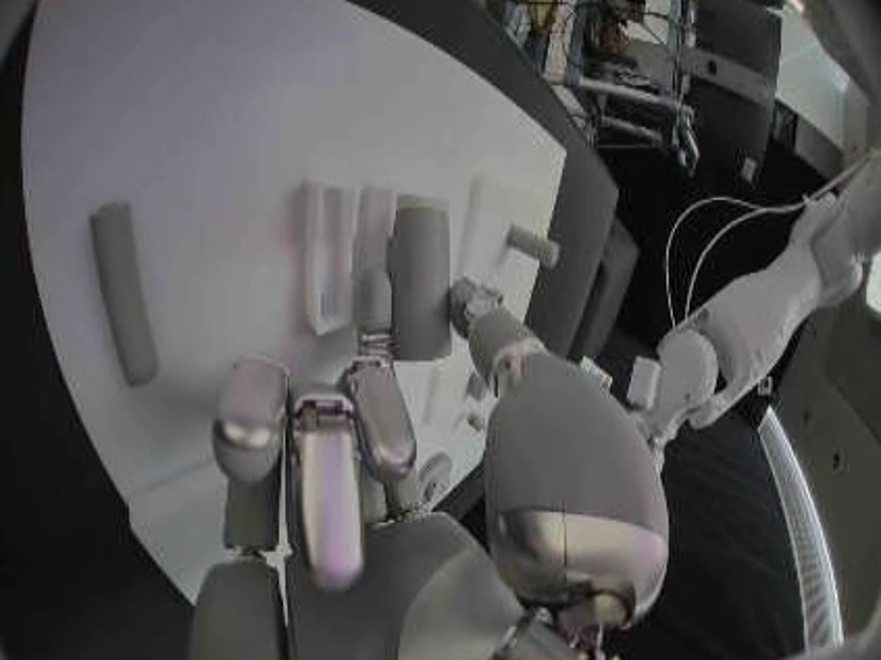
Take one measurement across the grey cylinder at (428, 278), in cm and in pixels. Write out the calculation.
Physical size ≈ 2.6 cm
Endpoints: (392, 279), (448, 278)
Size in the image = √((448 - 392)² + (279 - 278)²) = 56 px
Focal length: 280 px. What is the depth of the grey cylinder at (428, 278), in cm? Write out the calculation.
Depth = focal length · physical size / size in the image = 280 · 2.6 / 56 = 13.0 cm
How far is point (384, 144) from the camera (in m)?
0.119
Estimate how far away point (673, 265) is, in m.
2.043
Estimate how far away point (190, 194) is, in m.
0.072
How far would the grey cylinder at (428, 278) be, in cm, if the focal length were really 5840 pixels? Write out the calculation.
Depth = focal length · physical size / size in the image = 5840 · 2.6 / 56 = 271.1 cm
